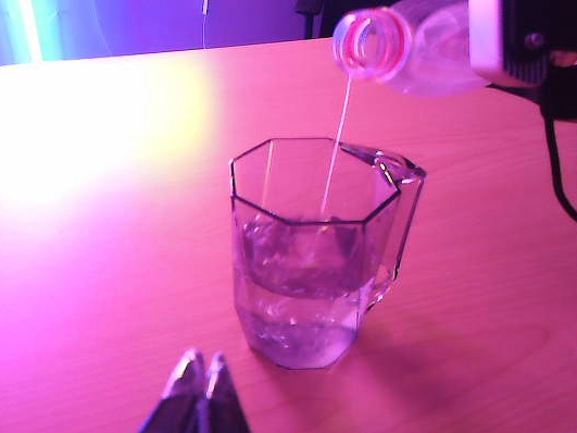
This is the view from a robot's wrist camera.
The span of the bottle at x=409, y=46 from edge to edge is 60 millimeters.
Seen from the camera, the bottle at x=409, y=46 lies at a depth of 232 millimeters.
